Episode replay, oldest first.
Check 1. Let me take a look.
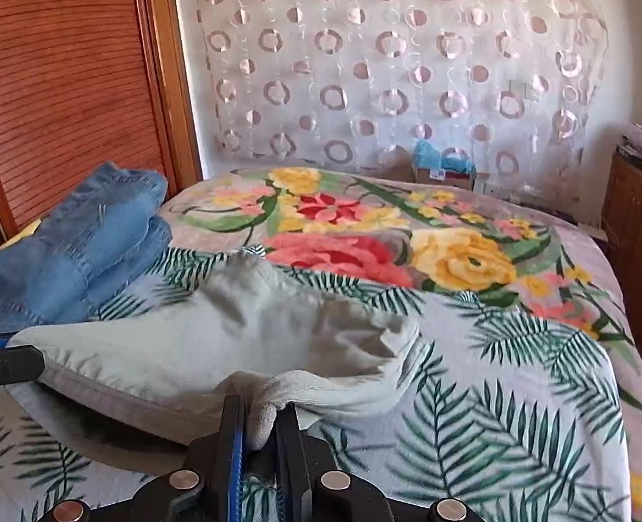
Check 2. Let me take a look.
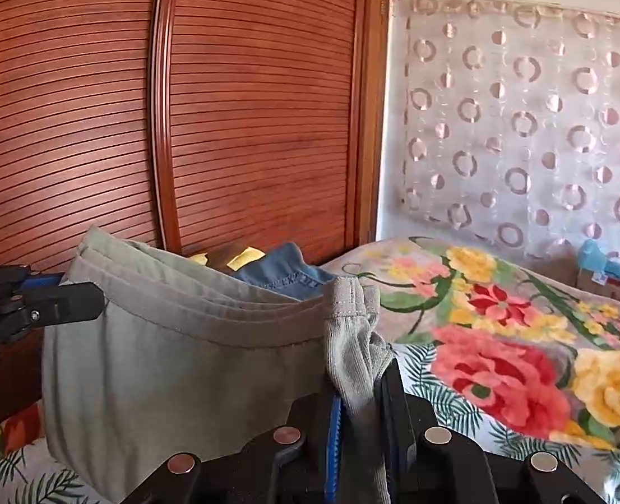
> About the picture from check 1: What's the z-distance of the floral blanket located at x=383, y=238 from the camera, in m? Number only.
1.07
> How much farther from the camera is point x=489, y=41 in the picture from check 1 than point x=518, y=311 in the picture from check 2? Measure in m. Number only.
0.70
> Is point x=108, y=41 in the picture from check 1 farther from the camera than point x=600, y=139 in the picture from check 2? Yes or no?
no
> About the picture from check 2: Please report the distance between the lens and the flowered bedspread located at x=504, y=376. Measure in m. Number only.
0.65
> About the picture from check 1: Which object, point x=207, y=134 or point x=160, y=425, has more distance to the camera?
point x=207, y=134
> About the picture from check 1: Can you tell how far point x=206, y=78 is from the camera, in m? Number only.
2.08
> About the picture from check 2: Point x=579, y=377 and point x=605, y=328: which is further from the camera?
point x=605, y=328
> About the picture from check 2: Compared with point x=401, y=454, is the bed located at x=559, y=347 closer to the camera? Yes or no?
no
